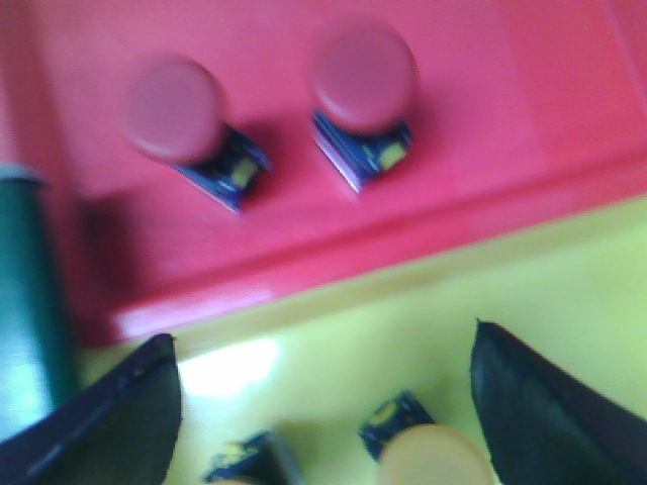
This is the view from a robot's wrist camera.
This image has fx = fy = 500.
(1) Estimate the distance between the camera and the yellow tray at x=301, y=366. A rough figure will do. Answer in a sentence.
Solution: I'd estimate 24 centimeters.
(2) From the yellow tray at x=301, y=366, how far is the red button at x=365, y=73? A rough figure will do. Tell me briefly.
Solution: approx 14 centimeters
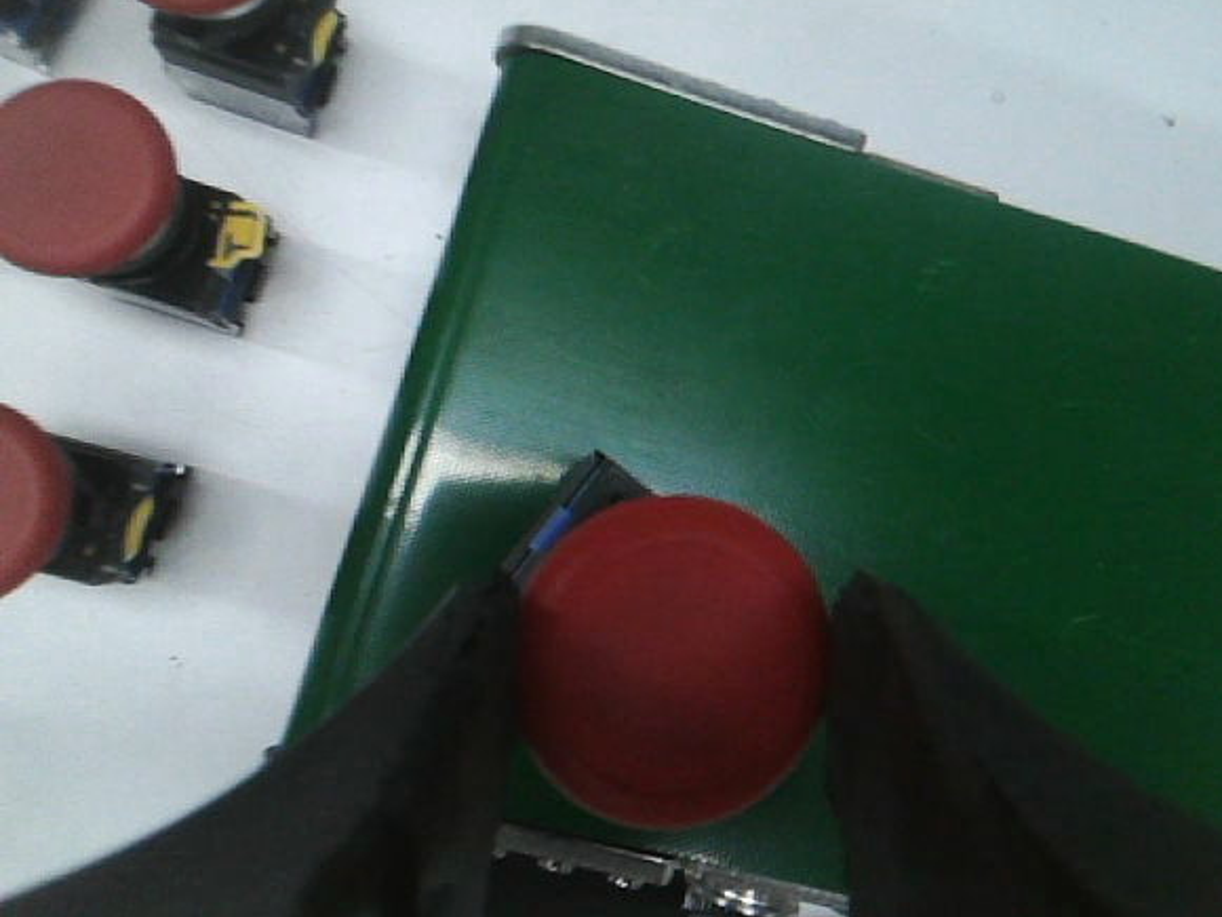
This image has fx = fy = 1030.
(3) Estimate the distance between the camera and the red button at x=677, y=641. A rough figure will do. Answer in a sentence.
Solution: I'd estimate 12 centimeters.
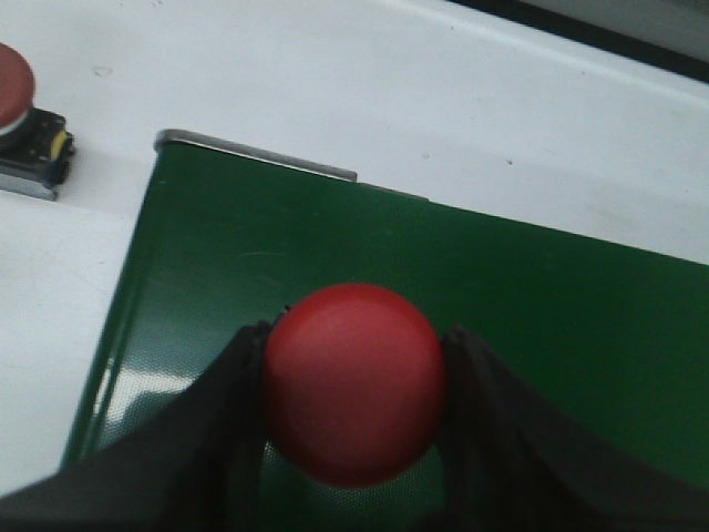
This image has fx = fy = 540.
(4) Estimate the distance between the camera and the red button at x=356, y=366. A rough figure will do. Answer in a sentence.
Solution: I'd estimate 11 centimeters.
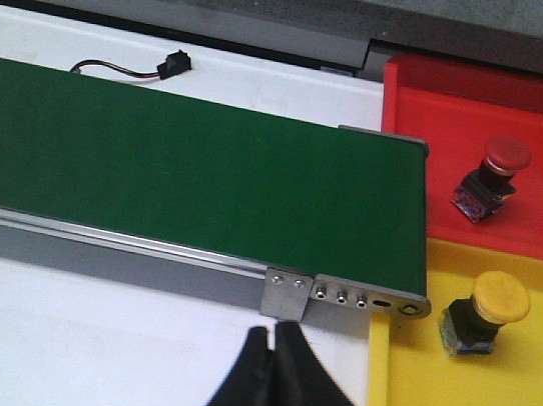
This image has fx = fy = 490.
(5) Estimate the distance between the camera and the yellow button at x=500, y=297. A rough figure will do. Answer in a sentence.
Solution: I'd estimate 33 centimeters.
